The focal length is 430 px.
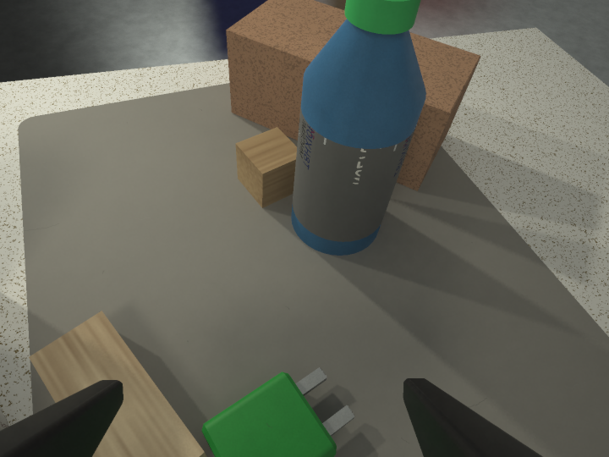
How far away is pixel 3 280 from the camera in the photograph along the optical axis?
24.3 centimetres

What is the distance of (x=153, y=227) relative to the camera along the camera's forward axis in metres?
0.27

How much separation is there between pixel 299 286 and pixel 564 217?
0.665 feet

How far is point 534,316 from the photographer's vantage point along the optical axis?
0.841 ft

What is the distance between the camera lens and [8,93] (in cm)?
34.3

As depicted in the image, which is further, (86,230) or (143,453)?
(86,230)

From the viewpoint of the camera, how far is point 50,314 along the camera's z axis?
9.16 inches

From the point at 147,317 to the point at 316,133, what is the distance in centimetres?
13.6

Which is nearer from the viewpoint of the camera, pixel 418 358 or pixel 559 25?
pixel 418 358

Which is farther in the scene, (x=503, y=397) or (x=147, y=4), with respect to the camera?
(x=147, y=4)

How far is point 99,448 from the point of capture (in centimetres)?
17.5

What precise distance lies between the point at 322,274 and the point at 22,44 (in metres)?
1.98

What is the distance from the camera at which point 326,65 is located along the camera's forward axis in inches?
7.49

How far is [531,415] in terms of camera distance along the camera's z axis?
220 millimetres

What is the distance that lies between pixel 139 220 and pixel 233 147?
0.09 m

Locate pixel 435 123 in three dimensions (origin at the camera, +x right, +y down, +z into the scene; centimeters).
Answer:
(8.1, -6.5, 26.7)

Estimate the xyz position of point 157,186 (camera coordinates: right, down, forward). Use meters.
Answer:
(-0.101, -0.029, 0.295)
